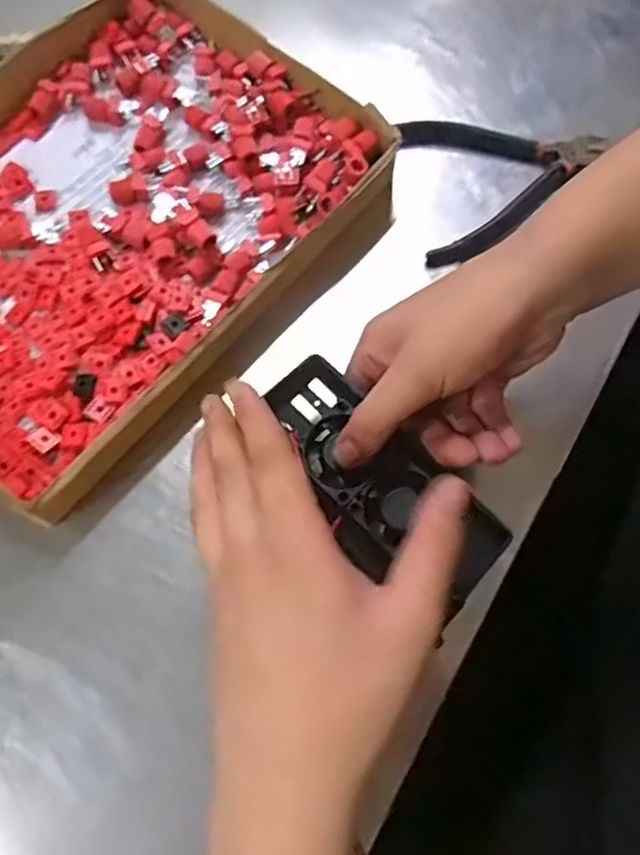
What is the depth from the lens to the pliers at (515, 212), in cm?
41.4
